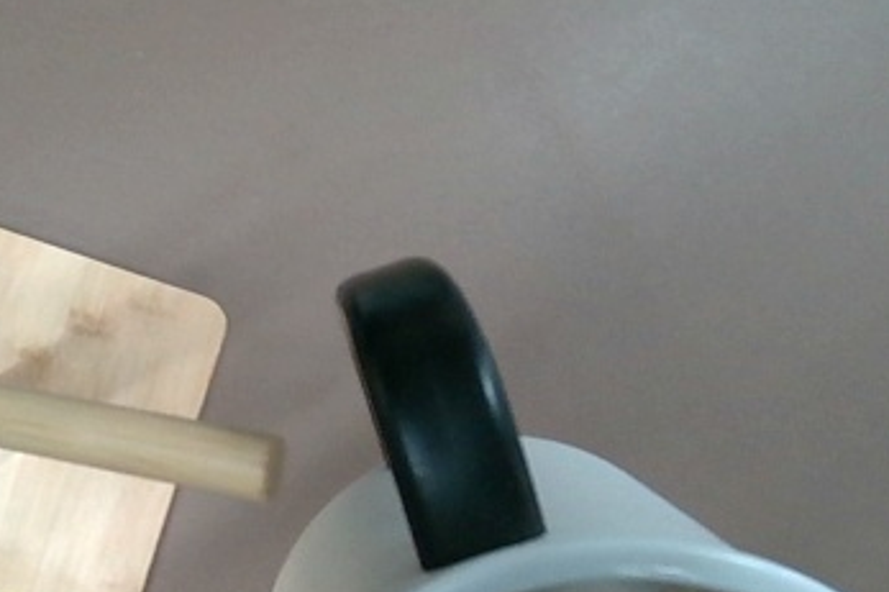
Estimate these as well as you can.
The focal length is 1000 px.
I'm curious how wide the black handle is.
1.6 centimeters
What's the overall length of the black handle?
4.0 centimeters
